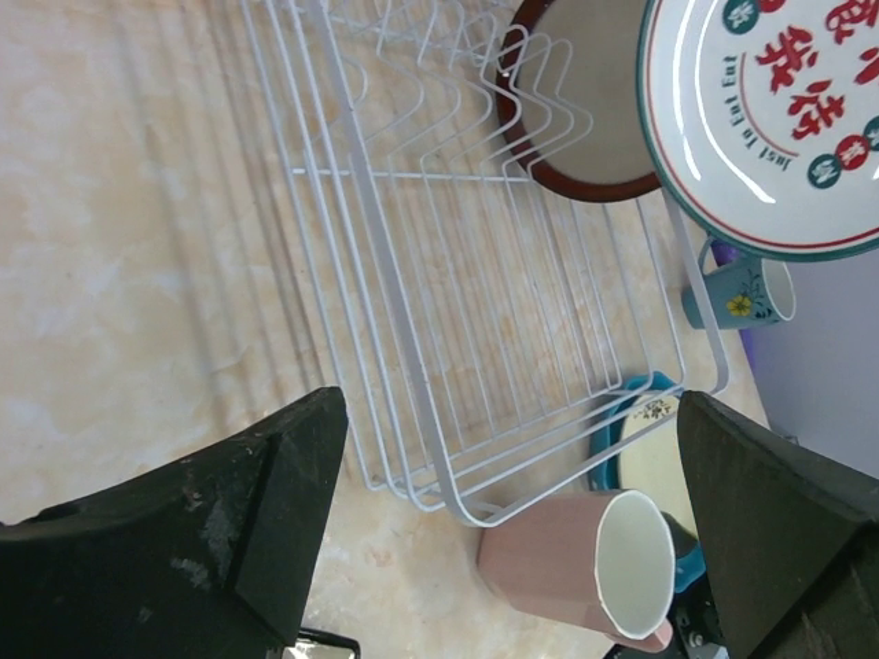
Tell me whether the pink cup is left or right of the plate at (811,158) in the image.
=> Left.
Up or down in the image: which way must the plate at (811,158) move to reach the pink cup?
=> Down.
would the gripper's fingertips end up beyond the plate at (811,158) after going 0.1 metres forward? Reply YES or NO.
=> NO.
